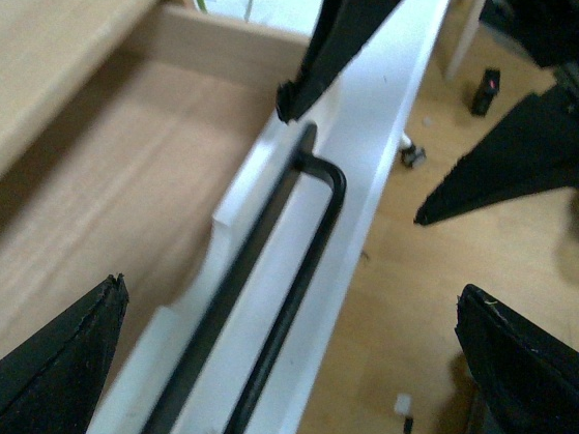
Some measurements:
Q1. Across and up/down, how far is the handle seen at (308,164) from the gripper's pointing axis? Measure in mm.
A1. 23 mm right, then 25 mm down

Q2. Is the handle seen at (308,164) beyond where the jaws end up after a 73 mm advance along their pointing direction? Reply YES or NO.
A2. YES

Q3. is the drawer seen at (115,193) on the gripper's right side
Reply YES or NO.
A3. NO

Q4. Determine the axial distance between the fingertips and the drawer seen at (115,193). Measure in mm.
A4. 163 mm

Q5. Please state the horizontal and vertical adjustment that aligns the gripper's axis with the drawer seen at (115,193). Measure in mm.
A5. 97 mm left, then 69 mm down

